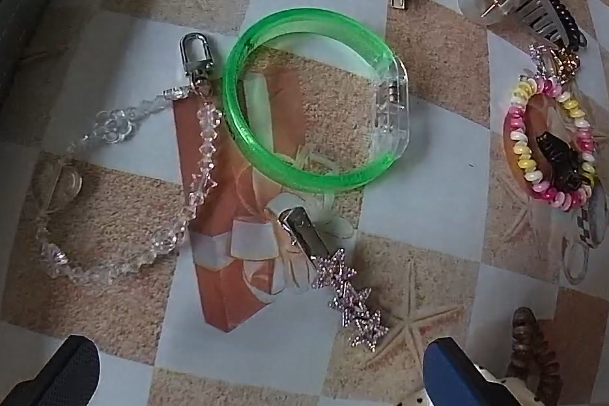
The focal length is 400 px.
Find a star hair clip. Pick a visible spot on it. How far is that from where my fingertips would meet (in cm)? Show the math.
Where the fingertips would meet: pixel (259, 329), depth ≈ 13.1 cm
Star hair clip: pixel (337, 275), depth ≈ 14.5 cm
Ahead = object depth − fingertip depth = 14.5 − 13.1 = 1.4 cm
Right of the fingertips ≈ 2.8 cm
Down from the fingertips ≈ -1.6 cm
Total distance = √(ahead² + right² + down²) = √(1.4² + 2.8² + (-1.6)²) = 3.5 cm
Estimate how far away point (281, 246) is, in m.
0.149
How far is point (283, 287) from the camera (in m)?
0.147
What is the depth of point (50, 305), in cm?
13.1
